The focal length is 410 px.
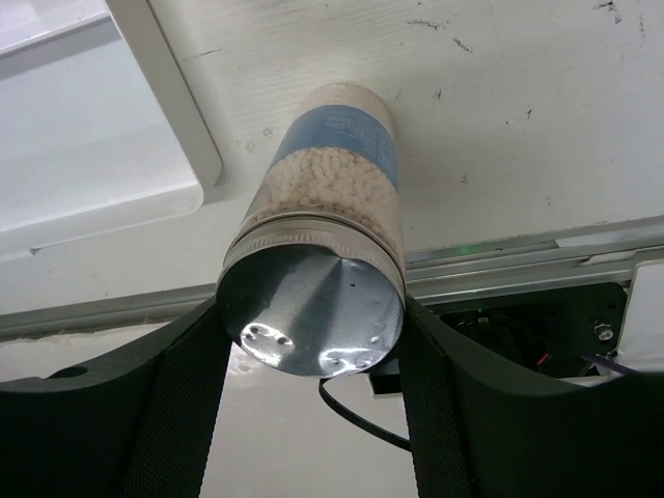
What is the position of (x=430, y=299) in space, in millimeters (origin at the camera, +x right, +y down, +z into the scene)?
(75, 34, 312)

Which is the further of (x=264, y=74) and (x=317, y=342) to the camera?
(x=264, y=74)

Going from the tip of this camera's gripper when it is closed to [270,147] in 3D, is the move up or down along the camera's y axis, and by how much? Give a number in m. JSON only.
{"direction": "up", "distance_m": 0.082}

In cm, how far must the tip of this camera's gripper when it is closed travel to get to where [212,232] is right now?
16.7

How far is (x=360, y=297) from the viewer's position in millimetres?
115

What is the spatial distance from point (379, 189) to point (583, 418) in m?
0.11

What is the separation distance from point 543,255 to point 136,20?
29.0 centimetres

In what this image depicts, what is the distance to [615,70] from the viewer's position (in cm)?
20.5

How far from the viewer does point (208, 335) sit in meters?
0.12

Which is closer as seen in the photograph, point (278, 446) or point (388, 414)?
point (388, 414)

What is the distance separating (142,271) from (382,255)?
10.40 inches

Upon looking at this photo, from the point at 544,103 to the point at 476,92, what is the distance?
0.04 m

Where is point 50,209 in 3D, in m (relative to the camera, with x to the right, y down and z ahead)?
(-0.200, -0.033, 0.285)

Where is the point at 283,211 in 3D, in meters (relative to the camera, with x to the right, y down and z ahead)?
(-0.014, -0.013, 0.121)

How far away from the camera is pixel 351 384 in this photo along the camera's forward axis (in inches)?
15.06

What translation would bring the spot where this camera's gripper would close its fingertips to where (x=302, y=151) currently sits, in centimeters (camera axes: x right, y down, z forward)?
(-0.5, -5.6, 0.5)

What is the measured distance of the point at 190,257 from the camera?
309 mm

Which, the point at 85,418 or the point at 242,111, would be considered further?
the point at 242,111

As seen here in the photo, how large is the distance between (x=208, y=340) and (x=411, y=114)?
17.2cm

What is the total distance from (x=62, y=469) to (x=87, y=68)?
0.769 ft

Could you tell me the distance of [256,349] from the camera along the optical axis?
0.13m

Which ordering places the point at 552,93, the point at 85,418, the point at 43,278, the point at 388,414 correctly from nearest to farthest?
the point at 85,418
the point at 552,93
the point at 43,278
the point at 388,414

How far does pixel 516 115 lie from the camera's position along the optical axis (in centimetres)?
22.3

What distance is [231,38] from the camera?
0.697ft

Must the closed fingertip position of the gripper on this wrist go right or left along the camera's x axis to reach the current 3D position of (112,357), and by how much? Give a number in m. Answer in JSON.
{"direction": "left", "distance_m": 0.041}

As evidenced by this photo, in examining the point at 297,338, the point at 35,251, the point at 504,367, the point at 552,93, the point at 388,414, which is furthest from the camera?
the point at 388,414

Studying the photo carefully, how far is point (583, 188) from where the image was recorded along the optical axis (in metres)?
0.25
